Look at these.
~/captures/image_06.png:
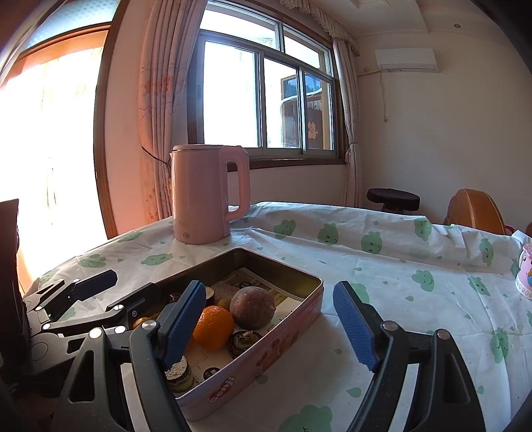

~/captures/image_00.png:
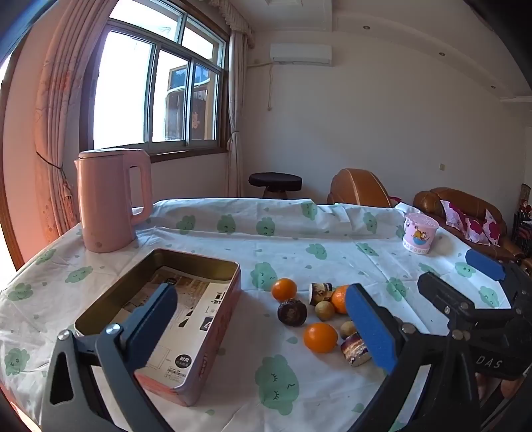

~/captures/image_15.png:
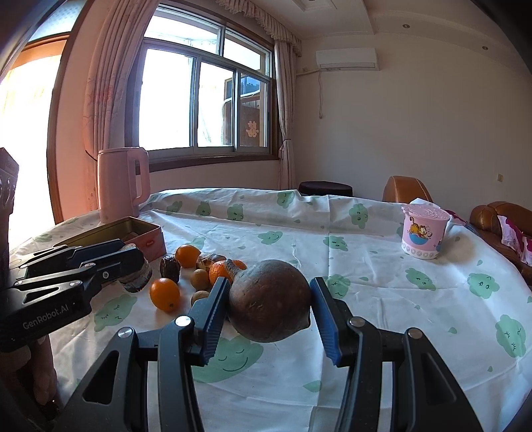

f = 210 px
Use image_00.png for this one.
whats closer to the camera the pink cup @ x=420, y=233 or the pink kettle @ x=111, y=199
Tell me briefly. The pink kettle is closest.
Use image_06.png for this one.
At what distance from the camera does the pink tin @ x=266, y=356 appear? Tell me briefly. 6.0 inches or so.
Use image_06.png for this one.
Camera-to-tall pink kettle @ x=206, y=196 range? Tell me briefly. The tall pink kettle @ x=206, y=196 sits about 16.2 inches away.
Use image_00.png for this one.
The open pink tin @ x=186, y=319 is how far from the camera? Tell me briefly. Roughly 9.1 inches from the viewpoint.
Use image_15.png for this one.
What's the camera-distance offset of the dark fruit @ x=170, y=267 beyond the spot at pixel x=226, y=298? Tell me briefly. 5.0 inches farther.
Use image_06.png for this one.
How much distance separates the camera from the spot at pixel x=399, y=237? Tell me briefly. I'd estimate 13.6 inches.
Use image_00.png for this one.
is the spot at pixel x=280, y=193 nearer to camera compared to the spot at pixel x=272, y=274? no
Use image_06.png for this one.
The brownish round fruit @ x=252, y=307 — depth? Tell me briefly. I'd estimate 7.5 inches.
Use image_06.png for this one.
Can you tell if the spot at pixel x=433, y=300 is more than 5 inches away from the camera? yes
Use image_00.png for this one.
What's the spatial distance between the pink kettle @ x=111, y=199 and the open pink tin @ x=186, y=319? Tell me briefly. Straight line: 11.6 inches.
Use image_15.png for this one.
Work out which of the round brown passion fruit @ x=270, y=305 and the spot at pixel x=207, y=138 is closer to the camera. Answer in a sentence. The round brown passion fruit @ x=270, y=305 is closer to the camera.
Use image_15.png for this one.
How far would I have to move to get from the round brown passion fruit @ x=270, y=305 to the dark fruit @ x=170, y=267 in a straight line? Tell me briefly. It comes to 7.3 inches.
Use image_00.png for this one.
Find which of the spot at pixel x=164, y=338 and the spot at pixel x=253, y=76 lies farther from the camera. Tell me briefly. The spot at pixel x=253, y=76 is more distant.
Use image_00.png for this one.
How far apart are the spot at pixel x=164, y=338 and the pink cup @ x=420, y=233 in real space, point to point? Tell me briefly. Around 22.1 inches, point to point.
